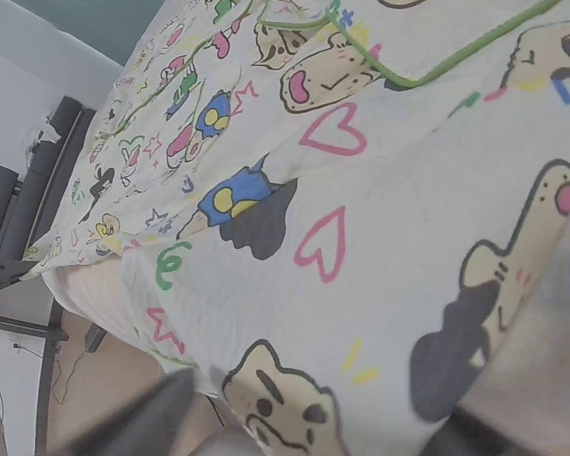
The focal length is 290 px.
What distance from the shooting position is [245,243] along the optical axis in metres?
0.11

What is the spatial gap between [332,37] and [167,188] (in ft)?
0.42

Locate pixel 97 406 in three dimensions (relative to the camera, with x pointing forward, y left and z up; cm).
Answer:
(105.6, 83.8, -80.8)

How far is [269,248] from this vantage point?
0.10m

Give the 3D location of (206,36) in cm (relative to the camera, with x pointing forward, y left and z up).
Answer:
(26.5, 8.1, 19.9)

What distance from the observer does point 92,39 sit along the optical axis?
166.3 centimetres

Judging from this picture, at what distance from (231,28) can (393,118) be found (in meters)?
0.18

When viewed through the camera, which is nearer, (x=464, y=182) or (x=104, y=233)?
(x=464, y=182)

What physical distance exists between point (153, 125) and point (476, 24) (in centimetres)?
24.9

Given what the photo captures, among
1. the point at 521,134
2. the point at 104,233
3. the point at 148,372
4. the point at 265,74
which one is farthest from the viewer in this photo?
the point at 148,372

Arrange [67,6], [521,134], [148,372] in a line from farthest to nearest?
[67,6], [148,372], [521,134]

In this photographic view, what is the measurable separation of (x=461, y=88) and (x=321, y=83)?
55 mm

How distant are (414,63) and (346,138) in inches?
1.39

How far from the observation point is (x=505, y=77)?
67mm

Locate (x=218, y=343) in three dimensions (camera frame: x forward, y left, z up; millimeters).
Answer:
(101, 24, -42)

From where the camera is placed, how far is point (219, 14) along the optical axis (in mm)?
269

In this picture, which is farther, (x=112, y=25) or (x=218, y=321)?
(x=112, y=25)

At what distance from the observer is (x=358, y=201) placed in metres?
0.09

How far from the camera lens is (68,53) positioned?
1600 millimetres

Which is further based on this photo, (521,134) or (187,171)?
(187,171)

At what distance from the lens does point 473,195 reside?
0.221 ft

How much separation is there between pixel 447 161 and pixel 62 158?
220.5cm

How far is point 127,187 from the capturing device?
23.4 cm
